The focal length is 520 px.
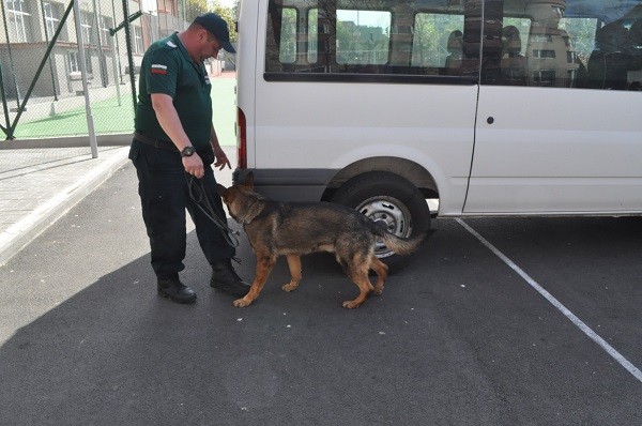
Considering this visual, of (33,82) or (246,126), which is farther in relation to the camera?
(33,82)

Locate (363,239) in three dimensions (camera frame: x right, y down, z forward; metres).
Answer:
(0.30, 0.19, 3.71)

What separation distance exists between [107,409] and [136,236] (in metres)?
2.85

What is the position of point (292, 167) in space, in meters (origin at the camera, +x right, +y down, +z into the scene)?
(-0.22, -0.36, 4.05)

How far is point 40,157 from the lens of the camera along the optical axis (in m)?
8.67

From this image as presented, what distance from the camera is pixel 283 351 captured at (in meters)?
3.26

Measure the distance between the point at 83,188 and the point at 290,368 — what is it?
15.8 feet

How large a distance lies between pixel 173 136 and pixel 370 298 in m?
1.90

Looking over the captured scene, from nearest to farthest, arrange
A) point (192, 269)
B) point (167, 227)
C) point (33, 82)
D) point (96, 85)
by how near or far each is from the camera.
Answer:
point (167, 227) → point (192, 269) → point (33, 82) → point (96, 85)

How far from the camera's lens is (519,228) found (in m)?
5.56

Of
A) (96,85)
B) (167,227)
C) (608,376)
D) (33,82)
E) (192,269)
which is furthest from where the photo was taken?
(96,85)

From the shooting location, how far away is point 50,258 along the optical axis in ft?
15.5

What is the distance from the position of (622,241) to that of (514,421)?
337 cm

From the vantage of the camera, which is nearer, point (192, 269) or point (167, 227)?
point (167, 227)

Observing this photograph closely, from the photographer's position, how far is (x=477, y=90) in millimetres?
3979

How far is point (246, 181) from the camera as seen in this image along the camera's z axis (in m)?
3.78

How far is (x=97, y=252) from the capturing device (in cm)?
490

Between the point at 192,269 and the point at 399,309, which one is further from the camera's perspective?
the point at 192,269

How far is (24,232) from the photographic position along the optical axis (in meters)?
5.00

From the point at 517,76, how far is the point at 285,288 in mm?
2457

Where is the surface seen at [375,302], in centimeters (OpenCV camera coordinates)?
(41, 68, 395)

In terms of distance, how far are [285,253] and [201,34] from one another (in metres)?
1.62

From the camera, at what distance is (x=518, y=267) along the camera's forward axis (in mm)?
4590
